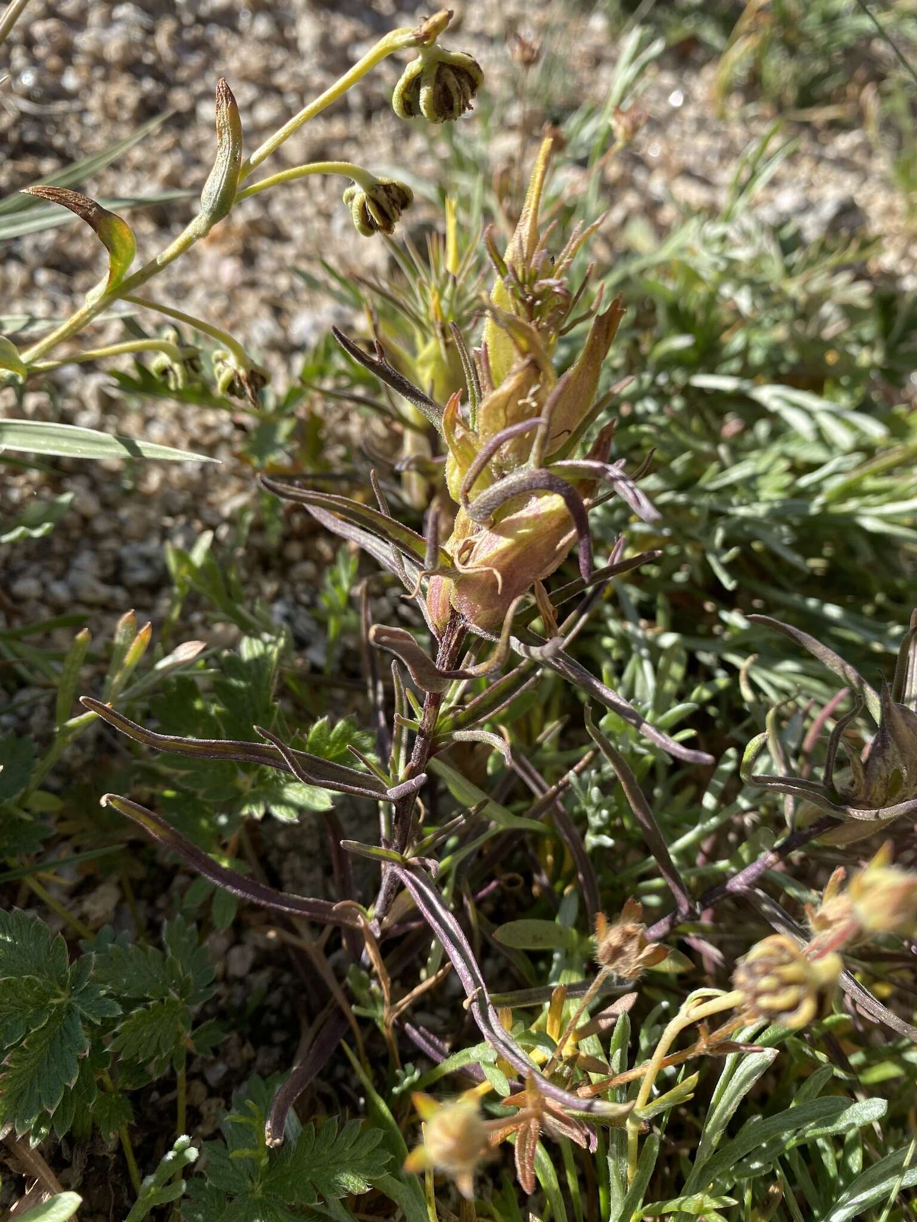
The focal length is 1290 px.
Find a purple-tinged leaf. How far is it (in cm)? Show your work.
Location: (248, 754)
Edges: (80, 700), (395, 798)
Size in the image = sqrt((395 - 80)^2 + (798 - 700)^2) = 330 px
Physical size: about 3.1 cm
Distance = focal length * physical size / size in the image = 1290 * 3.1 / 330 = 12.1 cm
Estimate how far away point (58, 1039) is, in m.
0.124
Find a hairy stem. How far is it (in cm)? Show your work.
Location: (419, 760)
Edges: (375, 924), (456, 611)
Size in the image = sqrt((456 - 375)^2 + (924 - 611)^2) = 323 px
Physical size: about 3.0 cm
Distance = focal length * physical size / size in the image = 1290 * 3.0 / 323 = 12.0 cm
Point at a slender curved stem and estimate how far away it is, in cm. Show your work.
Location: (659, 1057)
Edges: (627, 1182), (723, 994)
Size in the image = sqrt((723 - 627)^2 + (1182 - 994)^2) = 211 px
Physical size: about 1.9 cm
Distance = focal length * physical size / size in the image = 1290 * 1.9 / 211 = 11.6 cm
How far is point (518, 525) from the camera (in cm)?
10.6
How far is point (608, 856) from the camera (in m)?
0.163
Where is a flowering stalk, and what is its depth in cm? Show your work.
Location: (226, 197)
Edges: (6, 362), (450, 14)
Size in the image = sqrt((450 - 6)^2 + (362 - 14)^2) = 564 px
Physical size: about 5.5 cm
Distance = focal length * physical size / size in the image = 1290 * 5.5 / 564 = 12.6 cm
